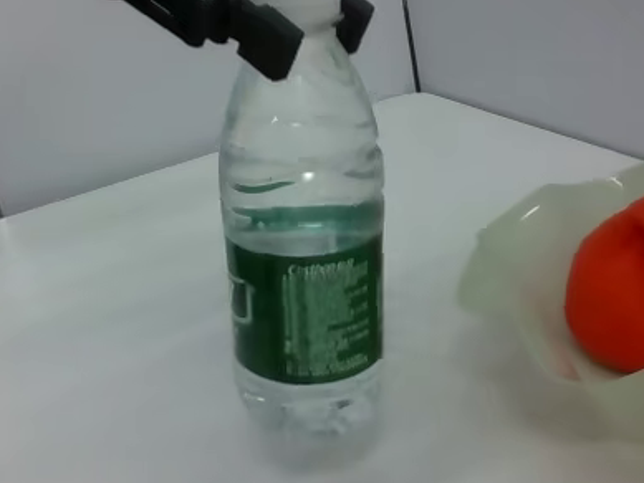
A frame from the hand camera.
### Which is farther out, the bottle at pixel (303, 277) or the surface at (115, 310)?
The surface at (115, 310).

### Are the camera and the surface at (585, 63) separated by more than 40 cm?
Yep.

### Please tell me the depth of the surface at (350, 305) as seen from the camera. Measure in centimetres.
Approx. 38.2 cm.

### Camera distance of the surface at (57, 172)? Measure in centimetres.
Approx. 83.1 cm.

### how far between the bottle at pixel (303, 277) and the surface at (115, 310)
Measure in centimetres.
Approx. 27.3 cm.

